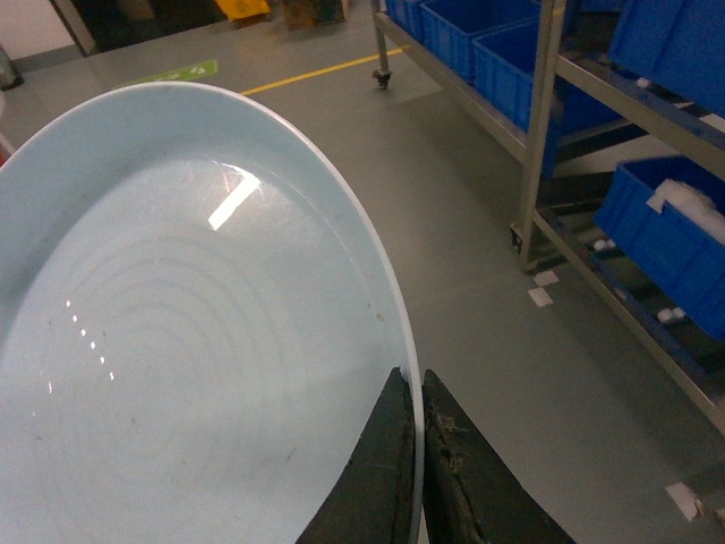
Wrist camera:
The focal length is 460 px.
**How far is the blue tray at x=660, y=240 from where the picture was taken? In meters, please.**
0.98m

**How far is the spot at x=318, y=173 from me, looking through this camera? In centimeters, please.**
11cm

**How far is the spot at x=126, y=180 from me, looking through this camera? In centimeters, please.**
15cm

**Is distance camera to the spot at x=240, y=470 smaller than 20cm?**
yes

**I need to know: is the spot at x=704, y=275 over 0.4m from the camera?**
yes

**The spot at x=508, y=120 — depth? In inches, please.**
53in

